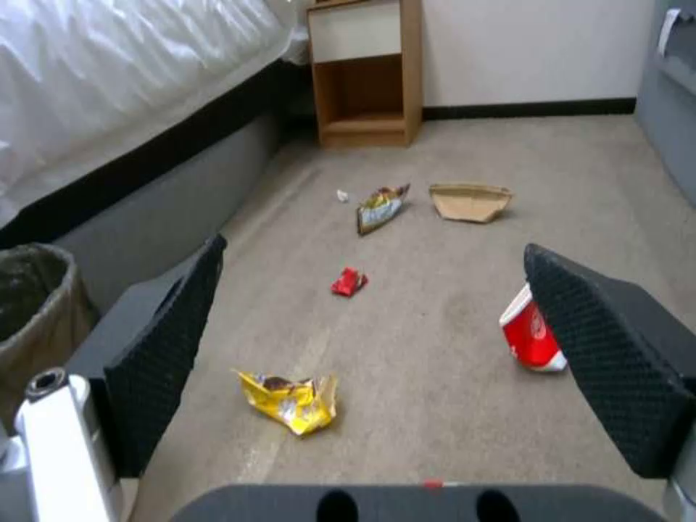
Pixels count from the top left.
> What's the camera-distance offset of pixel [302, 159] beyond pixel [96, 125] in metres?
Roughly 0.76 metres.
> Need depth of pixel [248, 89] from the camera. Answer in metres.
Roughly 1.17 metres.
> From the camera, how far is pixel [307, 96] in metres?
Roughly 1.69 metres.
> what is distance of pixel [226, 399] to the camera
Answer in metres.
Roughly 0.60 metres.
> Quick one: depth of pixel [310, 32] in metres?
Roughly 1.34 metres.
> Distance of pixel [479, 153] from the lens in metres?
Roughly 1.27 metres.
